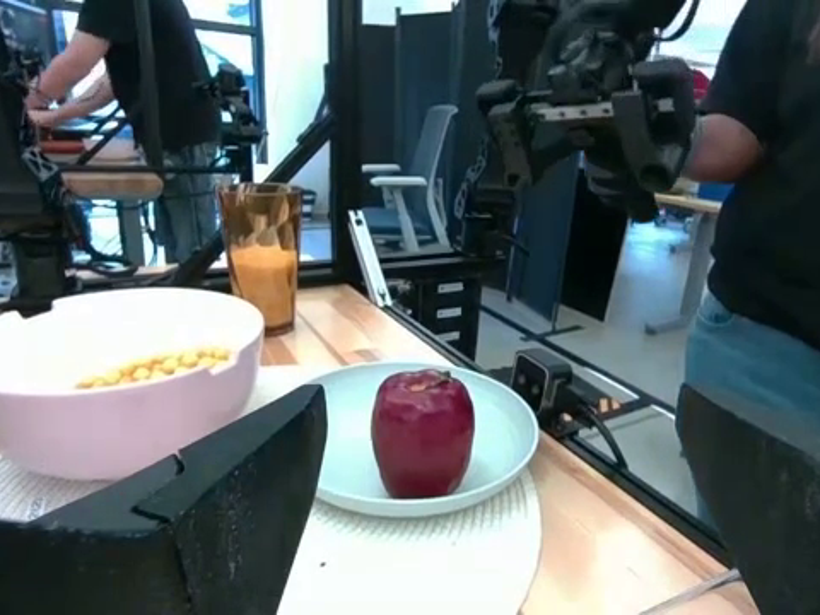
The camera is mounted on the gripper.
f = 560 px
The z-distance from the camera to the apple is 0.325 m.
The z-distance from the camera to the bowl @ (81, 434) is 0.309 m.
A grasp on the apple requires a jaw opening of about 0.061 m.
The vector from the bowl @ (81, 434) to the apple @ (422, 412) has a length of 0.193 m.
